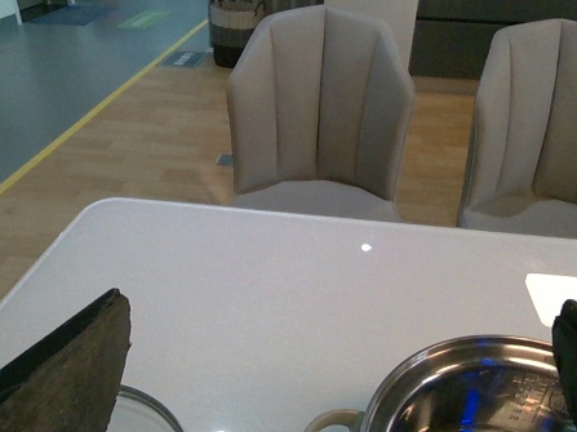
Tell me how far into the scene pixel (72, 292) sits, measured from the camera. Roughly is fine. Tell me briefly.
Approximately 65 cm.
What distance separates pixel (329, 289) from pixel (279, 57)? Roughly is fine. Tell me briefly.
approx 86 cm
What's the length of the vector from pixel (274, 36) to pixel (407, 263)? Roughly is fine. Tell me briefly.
Around 84 cm, point to point.
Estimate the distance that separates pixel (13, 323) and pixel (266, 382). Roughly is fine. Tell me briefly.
Around 31 cm, point to point.
